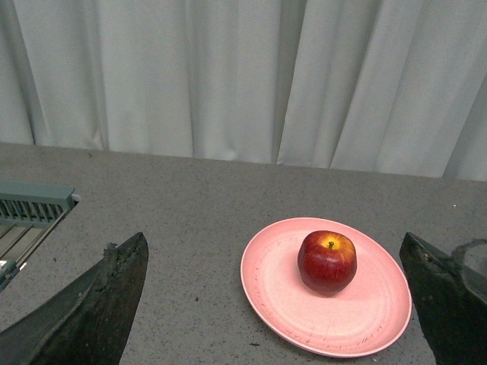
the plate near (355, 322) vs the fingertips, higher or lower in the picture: lower
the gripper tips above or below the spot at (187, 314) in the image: above
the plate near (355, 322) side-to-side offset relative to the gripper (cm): 13.2 right
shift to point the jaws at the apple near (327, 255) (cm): 9.6 right, 19.6 down
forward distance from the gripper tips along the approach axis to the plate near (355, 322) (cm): 16.5
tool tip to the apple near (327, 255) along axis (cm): 20.7
